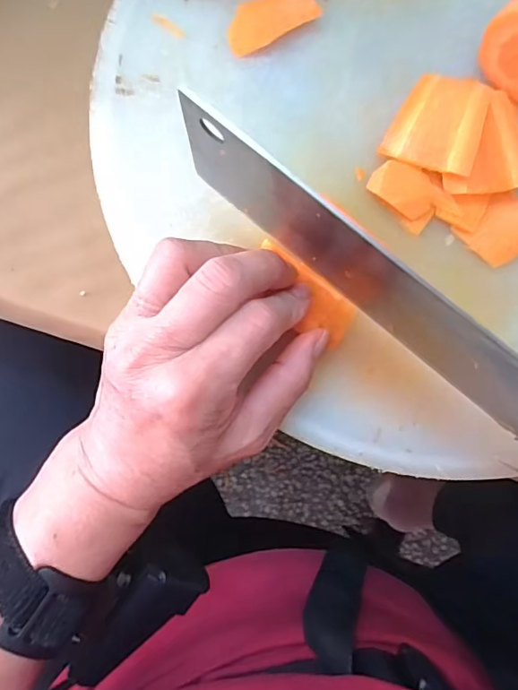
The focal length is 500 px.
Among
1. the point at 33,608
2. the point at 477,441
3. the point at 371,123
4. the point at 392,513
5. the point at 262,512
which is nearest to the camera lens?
the point at 33,608

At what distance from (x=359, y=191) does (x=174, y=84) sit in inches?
4.17

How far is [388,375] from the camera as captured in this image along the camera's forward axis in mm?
232

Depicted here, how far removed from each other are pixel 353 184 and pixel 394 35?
0.288 ft

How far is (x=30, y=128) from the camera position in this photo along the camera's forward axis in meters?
0.24

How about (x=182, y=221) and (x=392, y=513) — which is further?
(x=392, y=513)

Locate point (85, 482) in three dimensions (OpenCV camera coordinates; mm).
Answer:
(-74, 59, 213)

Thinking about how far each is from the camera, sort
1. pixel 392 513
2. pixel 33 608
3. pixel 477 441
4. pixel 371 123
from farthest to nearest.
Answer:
pixel 392 513
pixel 371 123
pixel 477 441
pixel 33 608

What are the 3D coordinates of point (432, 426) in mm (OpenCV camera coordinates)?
(80, 38, 231)

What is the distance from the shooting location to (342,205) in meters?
0.24

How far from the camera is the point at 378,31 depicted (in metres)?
0.26

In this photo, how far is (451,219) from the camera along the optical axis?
244 millimetres

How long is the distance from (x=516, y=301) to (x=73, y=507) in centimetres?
22.7

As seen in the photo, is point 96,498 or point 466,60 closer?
point 96,498

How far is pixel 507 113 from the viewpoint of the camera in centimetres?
24.4

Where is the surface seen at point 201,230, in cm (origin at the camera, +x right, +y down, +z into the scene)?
(-2.7, -5.4, 23.6)

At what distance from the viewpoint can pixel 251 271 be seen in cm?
18.8

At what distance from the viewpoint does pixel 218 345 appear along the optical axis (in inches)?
7.20

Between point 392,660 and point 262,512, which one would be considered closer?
point 392,660

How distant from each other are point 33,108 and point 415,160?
188 mm

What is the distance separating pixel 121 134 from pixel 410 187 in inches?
5.57

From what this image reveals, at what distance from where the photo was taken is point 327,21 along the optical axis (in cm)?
25.9

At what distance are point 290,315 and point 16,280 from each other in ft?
0.44
